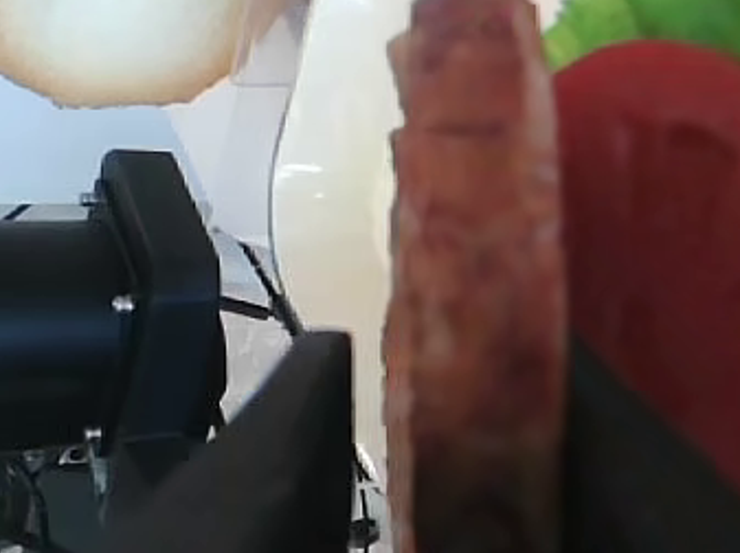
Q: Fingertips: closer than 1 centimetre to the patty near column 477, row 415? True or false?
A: False
